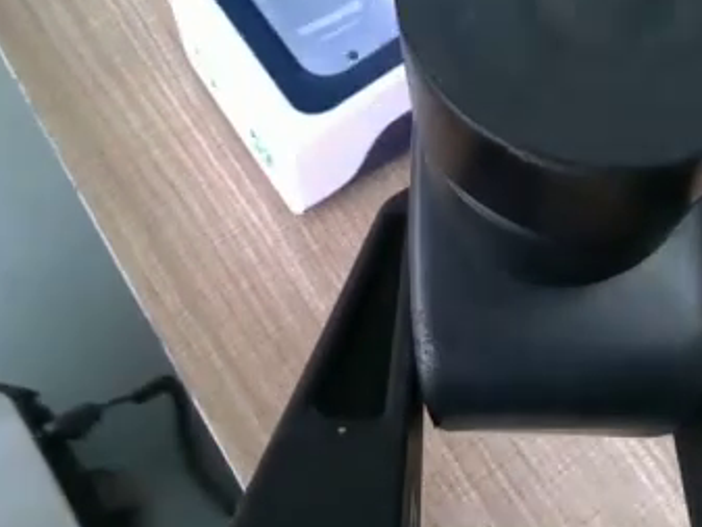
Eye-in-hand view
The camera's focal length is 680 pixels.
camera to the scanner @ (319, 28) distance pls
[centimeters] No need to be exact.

25 centimeters.

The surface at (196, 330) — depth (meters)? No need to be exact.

0.28 meters.

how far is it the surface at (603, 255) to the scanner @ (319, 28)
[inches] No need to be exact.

8 inches.

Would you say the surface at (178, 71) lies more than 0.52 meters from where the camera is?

No.

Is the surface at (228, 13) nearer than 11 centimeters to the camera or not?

No.

